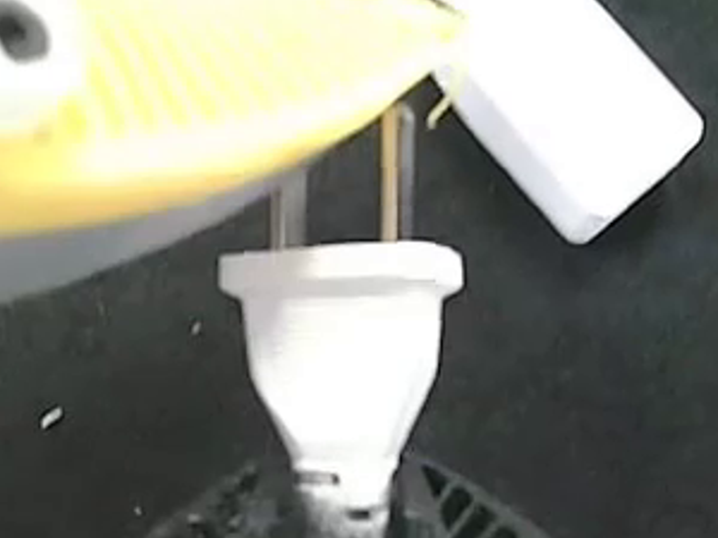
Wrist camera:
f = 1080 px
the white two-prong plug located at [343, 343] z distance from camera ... 11.7 centimeters
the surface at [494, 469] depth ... 20.9 centimeters
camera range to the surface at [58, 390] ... 20.4 centimeters
